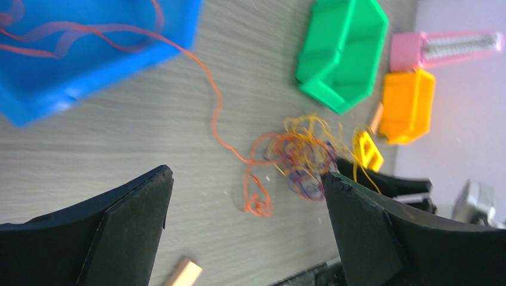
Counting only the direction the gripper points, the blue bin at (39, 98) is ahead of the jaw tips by 6 centimetres.
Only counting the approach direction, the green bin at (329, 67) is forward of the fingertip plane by 24 centimetres.
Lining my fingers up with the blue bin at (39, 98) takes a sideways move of 15 centimetres to the left.
